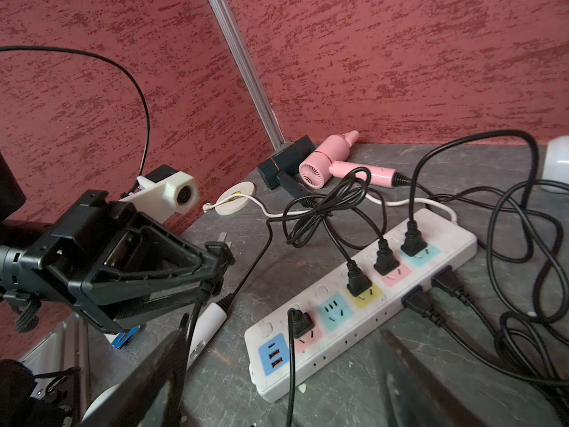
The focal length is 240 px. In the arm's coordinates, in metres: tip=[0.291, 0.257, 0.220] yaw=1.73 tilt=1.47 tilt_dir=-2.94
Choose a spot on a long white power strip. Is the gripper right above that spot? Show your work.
Long white power strip: pixel (452, 241)
Where the gripper would land: below the picture
Error right in the picture ≈ 0.150 m
Error up in the picture ≈ 0.172 m
Picture right, in the arm's axes = (cos(yaw), sin(yaw)) = (cos(1.73), sin(1.73)) = (-0.159, 0.987)
Picture up, in the arm's axes = (-sin(yaw), cos(yaw)) = (-0.987, -0.159)
Move = error right · picture right + error up · picture up = 0.150 · (-0.159, 0.987) + 0.172 · (-0.987, -0.159) = (-0.194, 0.121) m
Target = tip + move = (0.291, 0.257) + (-0.194, 0.121) = (0.097, 0.378) m
Length of the move = √((-0.194)² + 0.121²) = 0.229 m
Lined up (within 0.02 m)? 0.229 ≥ 0.02, so no
